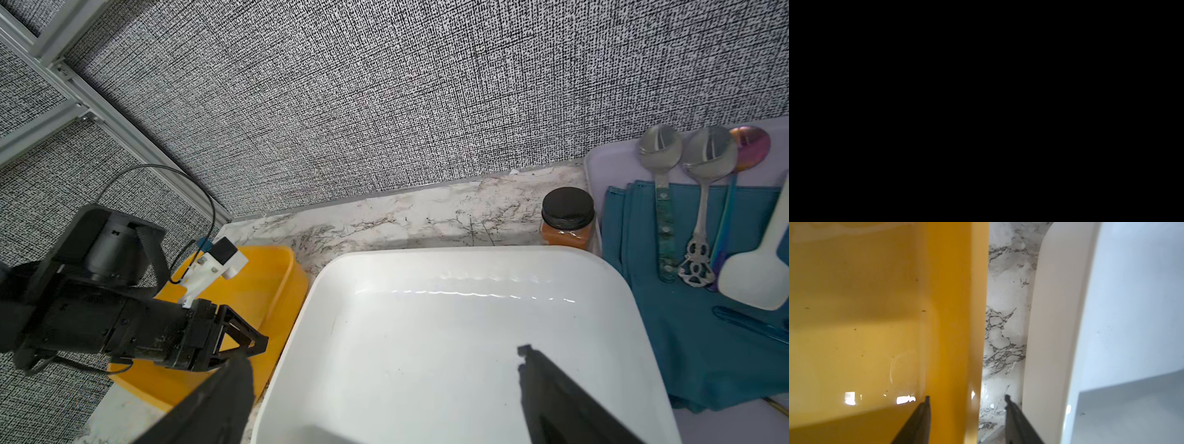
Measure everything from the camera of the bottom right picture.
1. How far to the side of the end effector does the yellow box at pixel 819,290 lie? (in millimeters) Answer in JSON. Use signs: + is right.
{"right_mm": -96}
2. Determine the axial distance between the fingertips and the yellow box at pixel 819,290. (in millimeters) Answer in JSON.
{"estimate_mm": 46}
